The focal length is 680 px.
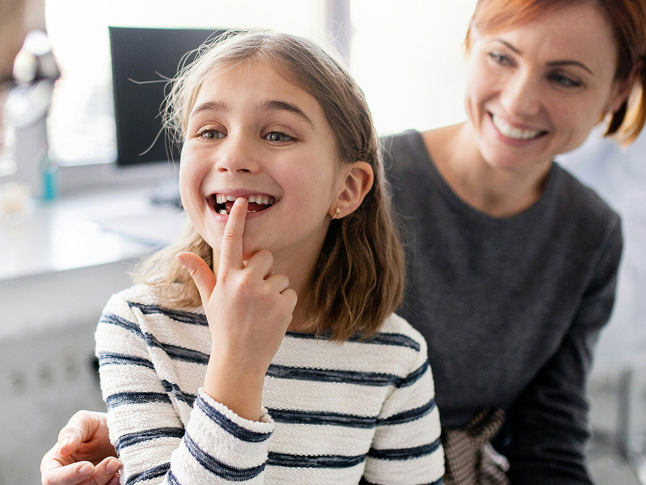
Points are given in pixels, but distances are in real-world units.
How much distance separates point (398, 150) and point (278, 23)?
5.94ft

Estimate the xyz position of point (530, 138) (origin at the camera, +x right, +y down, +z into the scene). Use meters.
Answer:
(0.33, -0.16, 1.10)

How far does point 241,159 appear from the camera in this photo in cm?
70

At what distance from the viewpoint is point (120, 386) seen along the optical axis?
0.75 meters

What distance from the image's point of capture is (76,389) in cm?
203

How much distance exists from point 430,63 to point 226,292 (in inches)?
104

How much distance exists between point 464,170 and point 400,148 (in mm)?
119

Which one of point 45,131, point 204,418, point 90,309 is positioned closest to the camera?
point 204,418

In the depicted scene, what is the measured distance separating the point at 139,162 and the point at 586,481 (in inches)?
52.0

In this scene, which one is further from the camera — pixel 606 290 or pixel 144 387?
pixel 606 290

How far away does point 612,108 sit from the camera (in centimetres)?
120

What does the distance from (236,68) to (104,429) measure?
47 centimetres

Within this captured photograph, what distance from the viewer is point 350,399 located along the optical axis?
0.82 meters

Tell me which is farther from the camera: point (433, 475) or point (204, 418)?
point (433, 475)

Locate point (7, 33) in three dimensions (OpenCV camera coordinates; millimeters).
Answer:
(-175, -117, 364)

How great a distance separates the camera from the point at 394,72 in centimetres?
318

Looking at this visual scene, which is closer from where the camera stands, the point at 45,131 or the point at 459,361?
the point at 459,361

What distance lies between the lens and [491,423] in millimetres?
1082

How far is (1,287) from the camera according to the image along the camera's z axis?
1.40 m

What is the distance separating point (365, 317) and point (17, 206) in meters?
1.35

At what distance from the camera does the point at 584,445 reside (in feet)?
3.78

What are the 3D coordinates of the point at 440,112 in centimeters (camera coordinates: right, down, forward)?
(52, -58, 309)

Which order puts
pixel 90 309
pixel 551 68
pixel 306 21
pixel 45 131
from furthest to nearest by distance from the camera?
1. pixel 306 21
2. pixel 45 131
3. pixel 90 309
4. pixel 551 68
